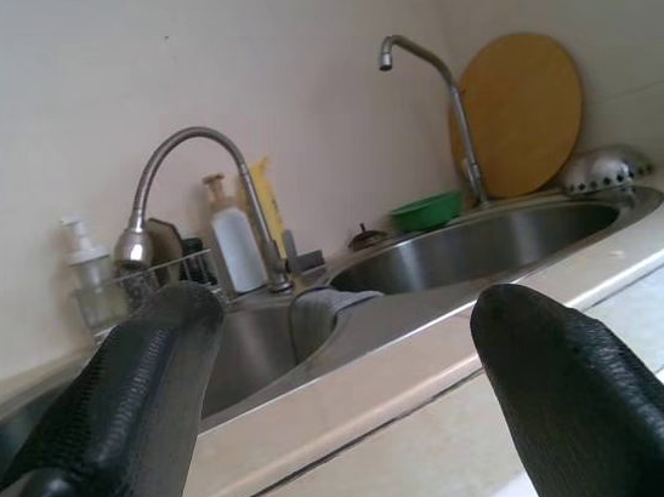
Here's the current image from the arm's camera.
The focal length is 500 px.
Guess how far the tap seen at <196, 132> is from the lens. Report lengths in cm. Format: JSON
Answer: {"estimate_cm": 64.9}
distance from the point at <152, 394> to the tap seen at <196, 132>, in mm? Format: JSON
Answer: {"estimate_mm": 630}
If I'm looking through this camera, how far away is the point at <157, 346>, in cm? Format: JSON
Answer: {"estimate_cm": 7.1}
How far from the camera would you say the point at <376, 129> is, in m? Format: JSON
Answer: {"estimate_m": 0.924}
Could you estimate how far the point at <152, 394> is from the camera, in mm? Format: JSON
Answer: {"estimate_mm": 64}
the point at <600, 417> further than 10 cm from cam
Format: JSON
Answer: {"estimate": false}
